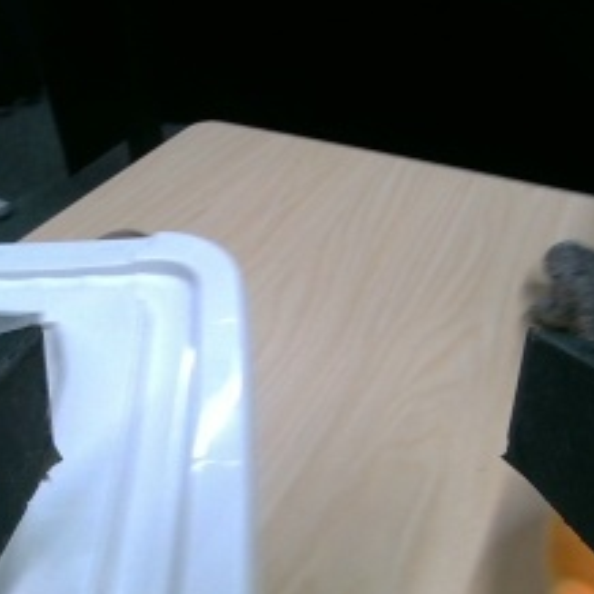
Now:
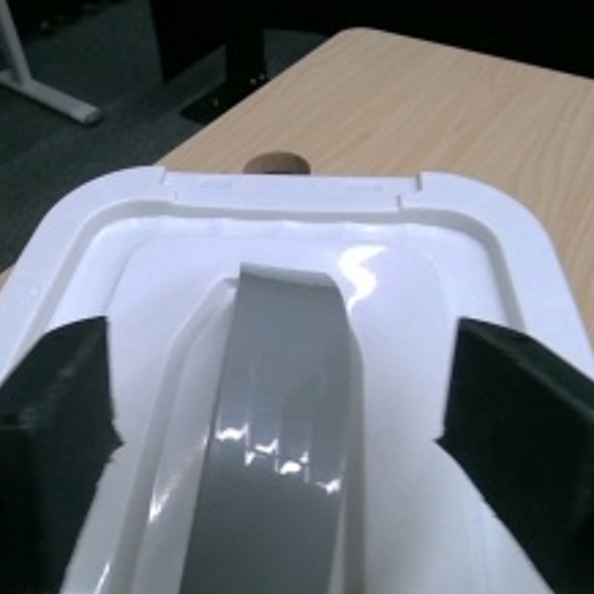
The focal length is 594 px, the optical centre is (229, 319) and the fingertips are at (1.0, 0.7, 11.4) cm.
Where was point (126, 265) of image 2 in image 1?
out of view
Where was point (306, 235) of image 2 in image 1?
[55, 288]
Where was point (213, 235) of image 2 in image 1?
out of view
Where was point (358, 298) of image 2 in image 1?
[87, 334]
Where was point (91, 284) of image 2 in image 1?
out of view
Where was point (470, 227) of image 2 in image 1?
[183, 272]
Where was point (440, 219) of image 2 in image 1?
[162, 268]
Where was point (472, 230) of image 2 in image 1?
[185, 274]
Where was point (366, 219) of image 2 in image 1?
[105, 272]
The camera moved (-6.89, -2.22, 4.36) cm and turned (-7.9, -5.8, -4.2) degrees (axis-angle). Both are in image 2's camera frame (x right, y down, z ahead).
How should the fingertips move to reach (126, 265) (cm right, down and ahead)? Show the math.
Match in image 1: out of view, so can't triangulate
Estimated depth ≈ 20.3 cm
Right of the camera = (x - centre x) * depth / focal length = (126 - 229) * 20.3 / 594 = -3.5 cm
Down from the camera = (y - centre y) * depth / focal length = (265 - 319) * 20.3 / 594 = -1.8 cm
Offset = (right, down, depth) - fingertips = (-3.5, -1.8, 20.3) - (1.0, 0.7, 11.4) = (-4.5, -2.5, 8.9) cm
If I closed now, would that point be between the fingertips? no
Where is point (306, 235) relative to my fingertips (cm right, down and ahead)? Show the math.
Match in image 1: (55, 288)
Lens distortion: small
Without the rotation = (55, 288) rotated by (7.9, 5.8, 4.2) degrees = (122, 196)
Parallax in x = 122 - 306 = -184 px
Pixels from centre = 122 - 229 = -107 px
Depth = (focal length * move right - pixels from centre * move ahead) / parallax = (594 * (-6.89) - (-107) * 4.36) / (-184) = (-4092.66 - (-466.52)) / (-184) = -3626.14 / (-184) = 19.7 cm
Right of the camera = (x - centre x) * depth / focal length = (306 - 229) * 19.7 / 594 = 2.6 cm
Down from the camera = (y - centre y) * depth / focal length = (235 - 319) * 19.7 / 594 = -2.8 cm
Offset = (right, down, depth) - fingertips = (2.6, -2.8, 19.7) - (1.0, 0.7, 11.4) = (1.6, -3.5, 8.3) cm
If I closed now, would that point be between the fingertips? no
